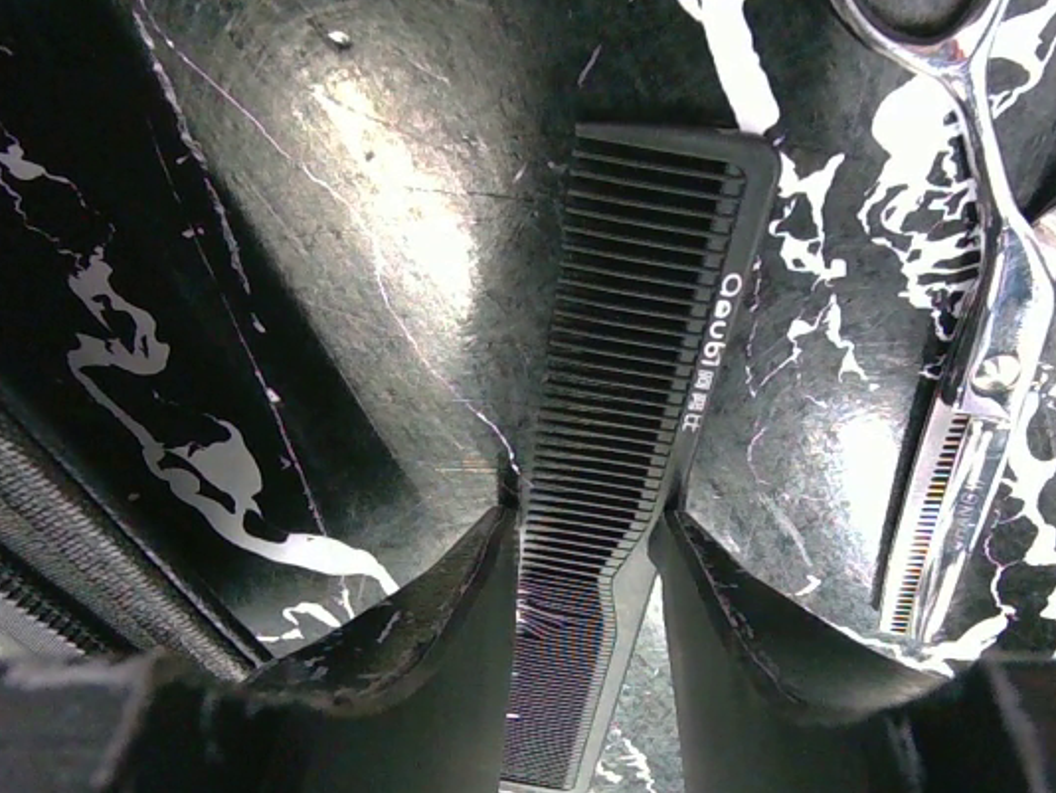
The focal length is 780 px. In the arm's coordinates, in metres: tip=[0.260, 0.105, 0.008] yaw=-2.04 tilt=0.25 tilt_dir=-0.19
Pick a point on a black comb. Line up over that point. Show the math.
Black comb: pixel (669, 204)
Spot straight below the gripper: (586, 521)
Offset right in the picture ≈ 0.014 m
Offset up in the picture ≈ 0.064 m
Picture right, in the arm's axes = (cos(yaw), sin(yaw)) = (cos(-2.04), sin(-2.04)) = (-0.452, -0.892)
Picture up, in the arm's axes = (-sin(yaw), cos(yaw)) = (0.892, -0.452)
Move = offset right · picture right + offset up · picture up = 0.014 · (-0.452, -0.892) + 0.064 · (0.892, -0.452) = (0.051, -0.041) m
Target = tip + move = (0.260, 0.105) + (0.051, -0.041) = (0.311, 0.064) m
Length of the move = √(0.051² + (-0.041)²) = 0.065 m
Already lined up (within 0.02 m)? 0.065 ≥ 0.02, so no
